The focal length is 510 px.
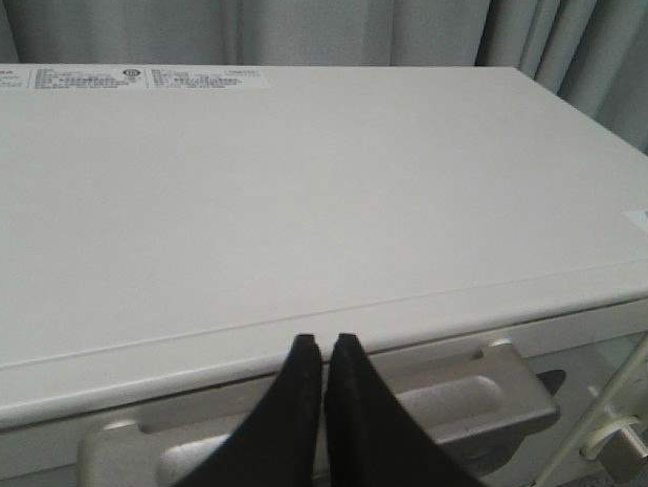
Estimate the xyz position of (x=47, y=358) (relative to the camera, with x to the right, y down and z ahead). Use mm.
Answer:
(-65, 27, 124)

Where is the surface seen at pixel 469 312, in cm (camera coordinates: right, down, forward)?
(4.5, 2.1, 16.1)

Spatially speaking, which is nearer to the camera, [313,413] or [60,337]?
[313,413]

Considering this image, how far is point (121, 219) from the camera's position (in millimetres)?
178

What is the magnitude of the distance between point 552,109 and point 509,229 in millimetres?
141

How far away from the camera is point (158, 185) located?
0.196 metres

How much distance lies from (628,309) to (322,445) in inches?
5.49

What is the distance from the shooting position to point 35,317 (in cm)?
13.5

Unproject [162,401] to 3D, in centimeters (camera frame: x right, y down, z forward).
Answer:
(-3.8, 3.8, 12.6)

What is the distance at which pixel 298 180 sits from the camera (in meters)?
0.211

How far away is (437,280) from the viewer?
0.172 m

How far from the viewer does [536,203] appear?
0.724 feet

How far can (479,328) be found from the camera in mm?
161

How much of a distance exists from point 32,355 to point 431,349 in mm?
106

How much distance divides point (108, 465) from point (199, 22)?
342mm

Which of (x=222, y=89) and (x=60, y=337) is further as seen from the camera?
(x=222, y=89)

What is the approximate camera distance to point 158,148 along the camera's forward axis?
0.217 meters

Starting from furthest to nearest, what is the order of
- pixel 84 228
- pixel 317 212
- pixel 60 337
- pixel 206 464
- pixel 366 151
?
1. pixel 366 151
2. pixel 317 212
3. pixel 84 228
4. pixel 60 337
5. pixel 206 464

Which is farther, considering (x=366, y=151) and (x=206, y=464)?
(x=366, y=151)

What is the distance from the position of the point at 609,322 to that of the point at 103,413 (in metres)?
0.169

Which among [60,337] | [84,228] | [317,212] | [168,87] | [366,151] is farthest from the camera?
[168,87]

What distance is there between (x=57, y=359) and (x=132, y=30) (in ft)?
1.003

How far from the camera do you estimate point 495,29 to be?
480 mm
